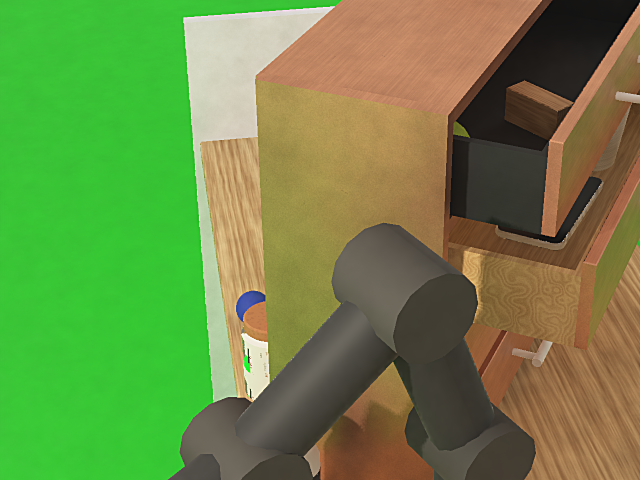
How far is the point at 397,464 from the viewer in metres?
1.301

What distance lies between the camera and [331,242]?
1.195m

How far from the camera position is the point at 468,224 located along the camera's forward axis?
134.2 cm

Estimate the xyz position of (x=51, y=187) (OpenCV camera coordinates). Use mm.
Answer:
(-671, -131, 3269)

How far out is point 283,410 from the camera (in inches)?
41.49

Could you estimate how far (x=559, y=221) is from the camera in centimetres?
112.1

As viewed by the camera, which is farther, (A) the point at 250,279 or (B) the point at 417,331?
(A) the point at 250,279

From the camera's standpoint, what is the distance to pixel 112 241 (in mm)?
3051

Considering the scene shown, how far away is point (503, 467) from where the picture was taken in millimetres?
1141

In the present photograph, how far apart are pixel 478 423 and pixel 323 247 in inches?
8.56

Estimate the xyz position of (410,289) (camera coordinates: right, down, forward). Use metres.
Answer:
(0.068, 0.037, 0.981)

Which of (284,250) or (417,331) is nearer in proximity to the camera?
(417,331)

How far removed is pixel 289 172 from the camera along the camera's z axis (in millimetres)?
1175

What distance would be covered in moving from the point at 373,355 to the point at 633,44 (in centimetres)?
45.3

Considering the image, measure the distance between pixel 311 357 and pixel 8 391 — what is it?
1.673 metres

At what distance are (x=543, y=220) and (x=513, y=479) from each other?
0.234m

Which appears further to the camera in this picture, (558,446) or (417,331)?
(558,446)

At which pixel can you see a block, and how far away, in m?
(535, 109), 1.259 m
